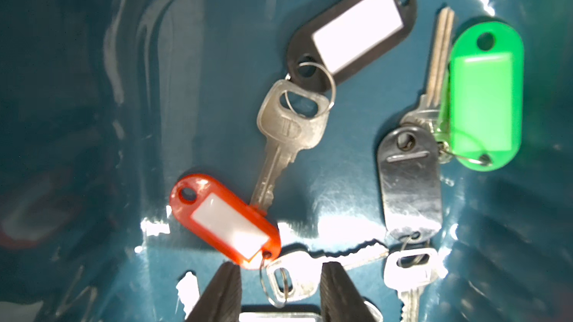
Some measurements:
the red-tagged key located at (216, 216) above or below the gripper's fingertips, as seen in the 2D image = above
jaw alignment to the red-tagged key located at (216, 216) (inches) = left 1.0 and up 0.6
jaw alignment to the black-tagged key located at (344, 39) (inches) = right 0.8 and up 2.9
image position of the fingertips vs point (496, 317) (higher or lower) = higher
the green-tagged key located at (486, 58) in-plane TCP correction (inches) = right 2.8 and up 2.7
